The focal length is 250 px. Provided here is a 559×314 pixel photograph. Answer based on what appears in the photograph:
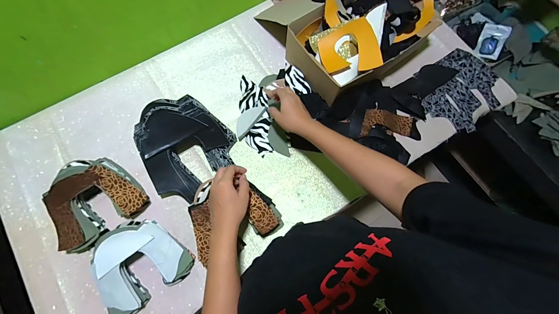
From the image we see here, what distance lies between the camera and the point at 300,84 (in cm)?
62.5

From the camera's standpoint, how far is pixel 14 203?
1.777 feet

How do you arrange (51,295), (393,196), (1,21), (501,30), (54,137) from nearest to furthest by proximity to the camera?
(393,196)
(1,21)
(51,295)
(54,137)
(501,30)

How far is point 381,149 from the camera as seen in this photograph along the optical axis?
587mm

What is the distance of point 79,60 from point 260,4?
48.1 centimetres

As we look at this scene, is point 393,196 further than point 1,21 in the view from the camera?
No

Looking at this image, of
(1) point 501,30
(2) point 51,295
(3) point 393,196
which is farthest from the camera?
(1) point 501,30

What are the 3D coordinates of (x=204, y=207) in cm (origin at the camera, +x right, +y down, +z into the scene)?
(-15.1, 10.1, 49.7)

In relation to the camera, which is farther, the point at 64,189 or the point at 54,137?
the point at 54,137

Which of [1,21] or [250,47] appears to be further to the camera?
[250,47]

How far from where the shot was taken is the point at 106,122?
24.02 inches

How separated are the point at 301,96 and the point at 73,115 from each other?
56.5 cm

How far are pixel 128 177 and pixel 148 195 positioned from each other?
5.9cm

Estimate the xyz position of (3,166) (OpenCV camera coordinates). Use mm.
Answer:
(-630, 22, 565)

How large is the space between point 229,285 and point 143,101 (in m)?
0.506

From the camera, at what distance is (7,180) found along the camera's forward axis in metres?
0.558

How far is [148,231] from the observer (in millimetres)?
485

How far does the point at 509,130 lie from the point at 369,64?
55.8cm

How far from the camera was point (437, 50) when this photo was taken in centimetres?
66.7

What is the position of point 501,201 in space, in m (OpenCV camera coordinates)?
(0.952, 0.193, 1.062)

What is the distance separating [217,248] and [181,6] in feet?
1.800

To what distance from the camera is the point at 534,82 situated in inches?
30.96

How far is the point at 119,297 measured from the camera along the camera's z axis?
1.516 feet
